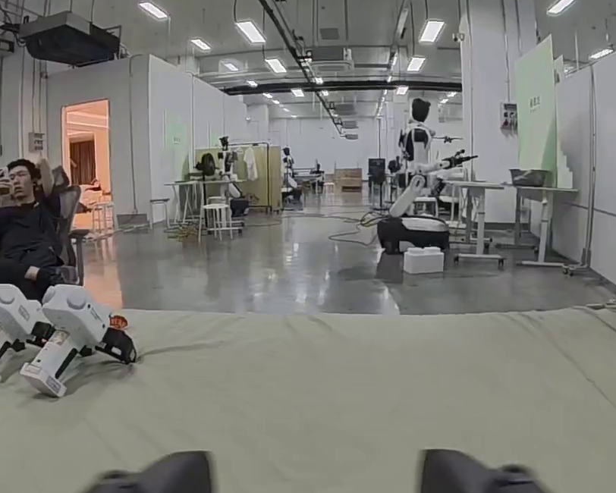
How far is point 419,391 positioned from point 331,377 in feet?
0.51

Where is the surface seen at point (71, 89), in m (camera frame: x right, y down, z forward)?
(-4.093, -2.754, 6.466)

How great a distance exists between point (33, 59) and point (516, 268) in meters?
7.95

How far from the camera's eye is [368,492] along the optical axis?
1.382ft

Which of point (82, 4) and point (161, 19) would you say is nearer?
point (82, 4)

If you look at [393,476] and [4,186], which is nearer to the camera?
[393,476]

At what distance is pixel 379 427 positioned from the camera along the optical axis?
21.73 inches

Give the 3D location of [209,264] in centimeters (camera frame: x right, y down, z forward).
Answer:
(-96.4, 17.0, 414.7)

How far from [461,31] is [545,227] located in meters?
3.53

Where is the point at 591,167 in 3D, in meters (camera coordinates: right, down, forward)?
(2.323, -0.674, 3.014)

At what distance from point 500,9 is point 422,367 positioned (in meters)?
6.26

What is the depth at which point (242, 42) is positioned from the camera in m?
7.21

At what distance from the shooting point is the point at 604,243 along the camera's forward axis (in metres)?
2.83

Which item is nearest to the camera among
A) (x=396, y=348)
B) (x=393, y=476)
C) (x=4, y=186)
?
(x=393, y=476)

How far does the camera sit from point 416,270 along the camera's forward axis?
342.0 centimetres

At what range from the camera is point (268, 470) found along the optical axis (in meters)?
0.46

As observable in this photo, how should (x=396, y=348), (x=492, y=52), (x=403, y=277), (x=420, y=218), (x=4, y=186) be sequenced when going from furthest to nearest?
(x=492, y=52) > (x=420, y=218) > (x=403, y=277) > (x=4, y=186) > (x=396, y=348)

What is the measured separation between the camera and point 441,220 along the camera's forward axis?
4.11 metres

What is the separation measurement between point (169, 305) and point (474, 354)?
2550 mm

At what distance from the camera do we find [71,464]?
44.9 cm

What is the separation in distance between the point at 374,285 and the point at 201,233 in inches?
119.29

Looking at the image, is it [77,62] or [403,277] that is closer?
[403,277]

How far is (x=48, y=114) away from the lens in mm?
6516
